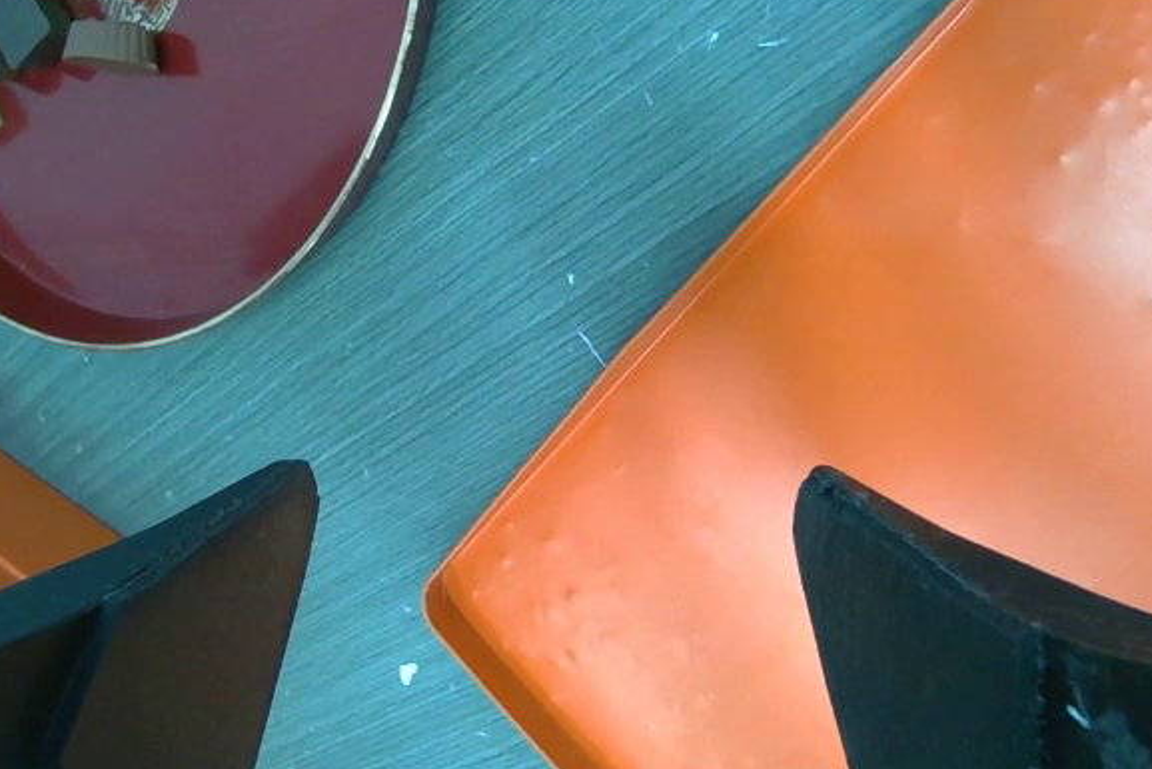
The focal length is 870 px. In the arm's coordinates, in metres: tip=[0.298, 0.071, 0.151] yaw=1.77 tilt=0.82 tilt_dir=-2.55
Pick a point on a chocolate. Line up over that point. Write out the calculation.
Chocolate: pixel (106, 44)
Where the gripper would land: (719, 385)
Error right in the picture: about -0.220 m
Error up in the picture: about 0.119 m
Picture right, in the arm's axes = (cos(yaw), sin(yaw)) = (cos(1.77), sin(1.77)) = (-0.198, 0.980)
Picture up, in the arm's axes = (-sin(yaw), cos(yaw)) = (-0.980, -0.198)
Move = error right * picture right + error up * picture up = -0.220 * (-0.198, 0.980) + 0.119 * (-0.980, -0.198) = (-0.073, -0.239) m
Target = tip + move = (0.298, 0.071) + (-0.073, -0.239) = (0.225, -0.168) m
Distance to move = sqrt((-0.073)^2 + (-0.239)^2) = 0.250 m
Lined up to begin with (within 0.02 m)? 0.250 >= 0.02, so no
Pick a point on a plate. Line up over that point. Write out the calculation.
Plate: pixel (160, 188)
Where the gripper would land: (719, 385)
Error right in the picture: about -0.224 m
Error up in the picture: about 0.070 m
Picture right, in the arm's axes = (cos(yaw), sin(yaw)) = (cos(1.77), sin(1.77)) = (-0.198, 0.980)
Picture up, in the arm's axes = (-sin(yaw), cos(yaw)) = (-0.980, -0.198)
Move = error right * picture right + error up * picture up = -0.224 * (-0.198, 0.980) + 0.070 * (-0.980, -0.198) = (-0.024, -0.233) m
Target = tip + move = (0.298, 0.071) + (-0.024, -0.233) = (0.274, -0.162) m
Distance to move = sqrt((-0.024)^2 + (-0.233)^2) = 0.234 m
Lined up to begin with (within 0.02 m)? 0.234 >= 0.02, so no
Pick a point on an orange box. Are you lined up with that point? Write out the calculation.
Orange box: pixel (1053, 310)
Where the gripper would land: (719, 385)
Error right in the picture: about 0.094 m
Error up in the picture: about 0.026 m
Picture right, in the arm's axes = (cos(yaw), sin(yaw)) = (cos(1.77), sin(1.77)) = (-0.198, 0.980)
Picture up, in the arm's axes = (-sin(yaw), cos(yaw)) = (-0.980, -0.198)
Move = error right * picture right + error up * picture up = 0.094 * (-0.198, 0.980) + 0.026 * (-0.980, -0.198) = (-0.044, 0.087) m
Target = tip + move = (0.298, 0.071) + (-0.044, 0.087) = (0.254, 0.158) m
Distance to move = sqrt((-0.044)^2 + 0.087^2) = 0.097 m
Lined up (within 0.02 m)? 0.097 >= 0.02, so no
